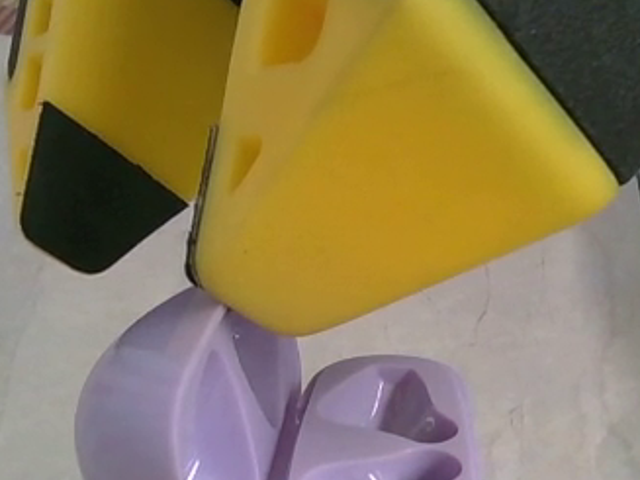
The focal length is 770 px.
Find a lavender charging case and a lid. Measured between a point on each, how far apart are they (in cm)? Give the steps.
Lavender charging case: pixel (216, 467), depth ~ 6.9 cm
Lid: pixel (188, 402), depth ~ 6.5 cm
Difference in the image plane ~ 0.7 cm
Depth difference = 6.9 - 6.5 = 0.4 cm
Total distance = sqrt(difference in the image plane**2 + depth difference**2) = sqrt(0.7**2 + 0.4**2) = 0.8 cm
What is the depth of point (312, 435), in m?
0.08
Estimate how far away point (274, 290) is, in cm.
7.8
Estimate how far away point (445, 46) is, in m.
0.06
